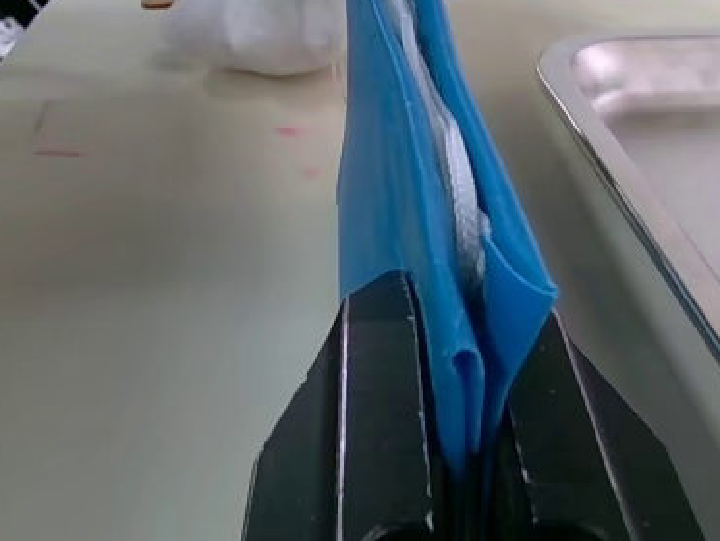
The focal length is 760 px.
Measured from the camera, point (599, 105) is 290 mm away.
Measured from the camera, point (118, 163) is 256 mm away.
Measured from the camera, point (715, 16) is 390 mm away.
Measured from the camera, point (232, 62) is 304 mm away.
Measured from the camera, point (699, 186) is 251 mm away.
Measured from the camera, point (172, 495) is 153 mm away.
